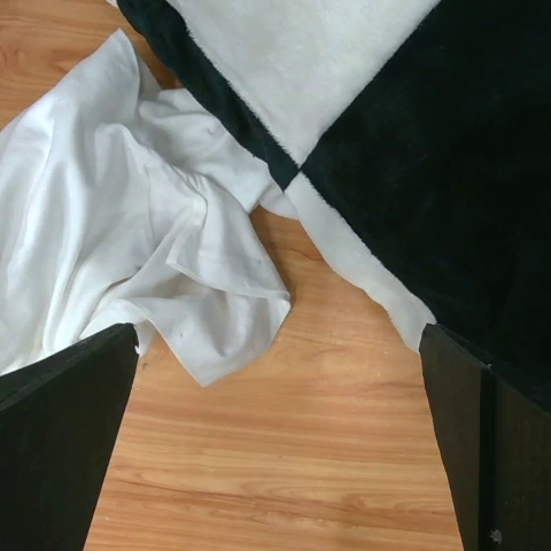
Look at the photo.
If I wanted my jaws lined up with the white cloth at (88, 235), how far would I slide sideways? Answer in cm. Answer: 11.8 centimeters to the left.
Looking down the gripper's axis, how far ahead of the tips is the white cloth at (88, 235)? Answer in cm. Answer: About 12.5 centimeters.
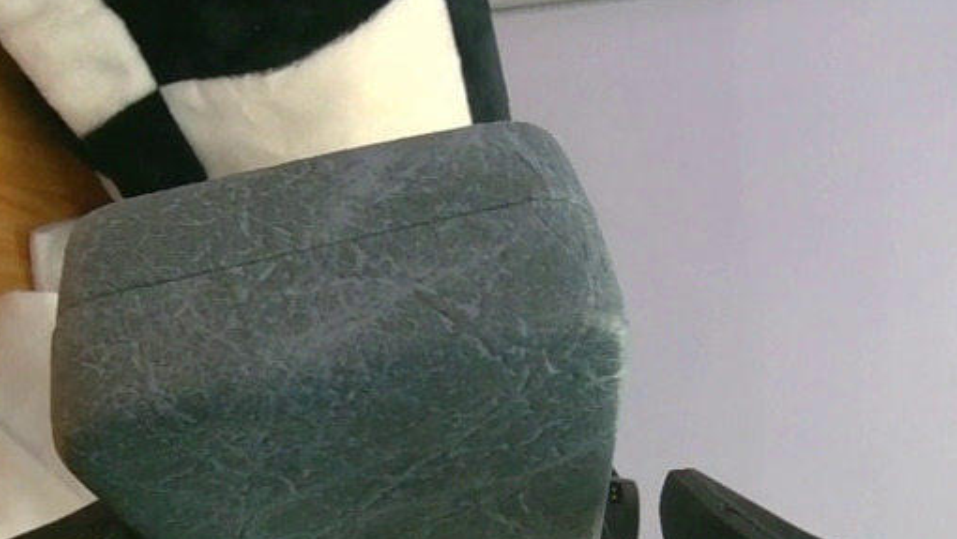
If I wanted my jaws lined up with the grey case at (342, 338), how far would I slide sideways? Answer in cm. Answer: 0.9 centimeters to the left.
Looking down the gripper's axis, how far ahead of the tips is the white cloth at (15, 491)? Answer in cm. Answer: About 8.2 centimeters.
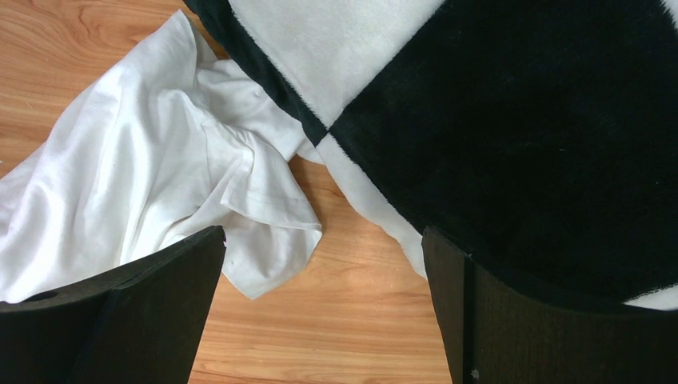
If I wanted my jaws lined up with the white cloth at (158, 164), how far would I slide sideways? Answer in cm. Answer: 12.1 centimeters to the left.
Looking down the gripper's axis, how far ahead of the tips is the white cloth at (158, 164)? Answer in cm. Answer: About 9.0 centimeters.
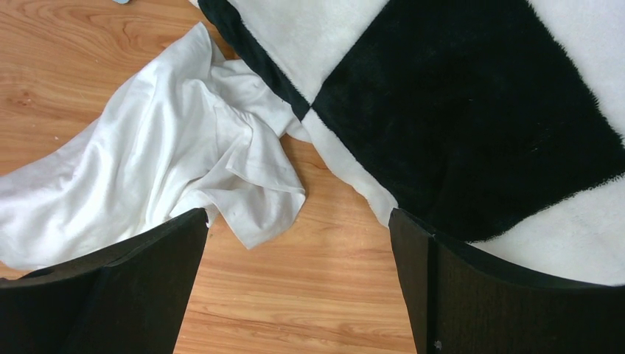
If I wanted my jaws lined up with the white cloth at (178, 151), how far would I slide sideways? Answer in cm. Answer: 11.8 centimeters to the left.
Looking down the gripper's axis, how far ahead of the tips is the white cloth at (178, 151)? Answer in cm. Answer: About 12.9 centimeters.
